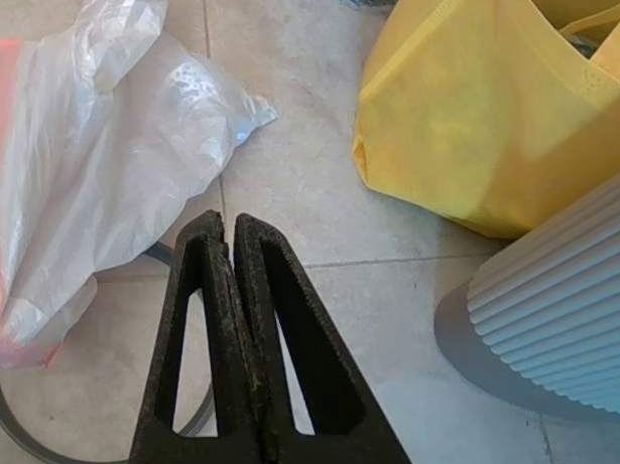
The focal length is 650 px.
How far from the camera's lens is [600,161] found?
20.72 inches

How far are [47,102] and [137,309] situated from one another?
0.24 m

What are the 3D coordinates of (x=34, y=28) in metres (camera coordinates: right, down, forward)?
(-0.332, -0.249, 0.742)

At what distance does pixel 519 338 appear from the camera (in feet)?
1.92

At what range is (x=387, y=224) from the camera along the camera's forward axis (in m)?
0.75

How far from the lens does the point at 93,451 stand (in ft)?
1.98

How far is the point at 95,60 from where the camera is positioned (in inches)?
22.39

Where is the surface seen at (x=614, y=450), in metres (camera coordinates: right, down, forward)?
(0.306, 0.226, 0.722)

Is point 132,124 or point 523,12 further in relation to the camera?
point 132,124

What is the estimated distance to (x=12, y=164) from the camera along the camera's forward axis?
0.48 m

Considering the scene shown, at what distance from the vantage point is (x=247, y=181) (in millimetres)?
734

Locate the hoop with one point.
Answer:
[17,425]

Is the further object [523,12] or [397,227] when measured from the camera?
[397,227]

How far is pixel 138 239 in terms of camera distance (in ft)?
1.79

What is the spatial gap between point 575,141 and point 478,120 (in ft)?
0.39

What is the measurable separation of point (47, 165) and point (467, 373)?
0.47m

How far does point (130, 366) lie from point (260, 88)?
36.0 centimetres
